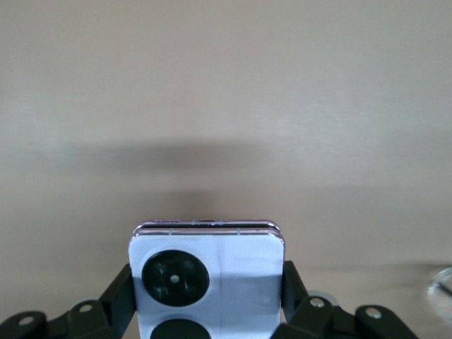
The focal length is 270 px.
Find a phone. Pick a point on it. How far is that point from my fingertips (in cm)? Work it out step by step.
Where the fingertips would meet: pixel (209, 270), depth ≈ 16.4 cm
Phone: pixel (207, 275), depth ≈ 12.8 cm
Ahead = object depth - fingertip depth = 12.8 - 16.4 = -3.6 cm
Right of the fingertips ≈ 0.2 cm
Down from the fingertips ≈ -1.1 cm
Total distance = sqrt(ahead^2 + right^2 + down^2) = sqrt((-3.6)^2 + 0.2^2 + (-1.1)^2) = 3.8 cm
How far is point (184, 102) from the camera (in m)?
0.28
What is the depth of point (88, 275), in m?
0.31
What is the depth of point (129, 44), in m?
0.28
